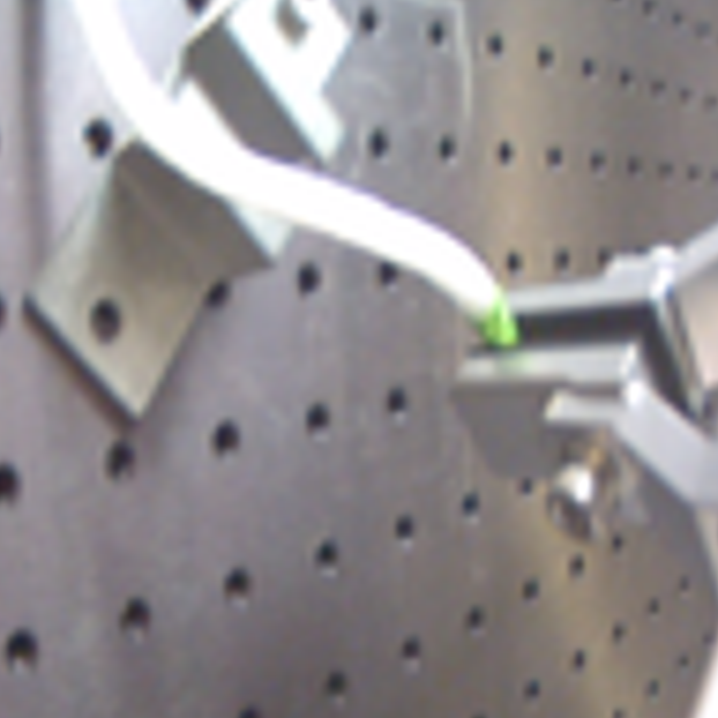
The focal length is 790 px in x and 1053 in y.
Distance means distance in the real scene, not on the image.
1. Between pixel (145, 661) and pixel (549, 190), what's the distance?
Approx. 16.2 cm
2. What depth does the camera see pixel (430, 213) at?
Approx. 20.9 cm
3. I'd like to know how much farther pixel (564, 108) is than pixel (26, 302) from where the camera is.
Approx. 10.8 cm
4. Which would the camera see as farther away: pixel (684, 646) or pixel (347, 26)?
Pixel (684, 646)
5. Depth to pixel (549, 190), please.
Approx. 24.3 cm
